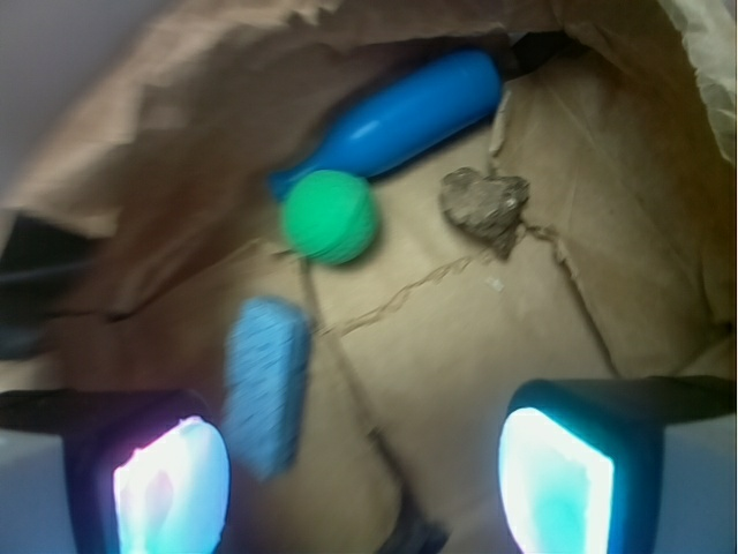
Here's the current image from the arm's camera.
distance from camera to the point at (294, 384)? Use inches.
6.3 inches
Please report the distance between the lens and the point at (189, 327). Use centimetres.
18.2 centimetres
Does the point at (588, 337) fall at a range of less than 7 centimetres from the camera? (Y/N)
N
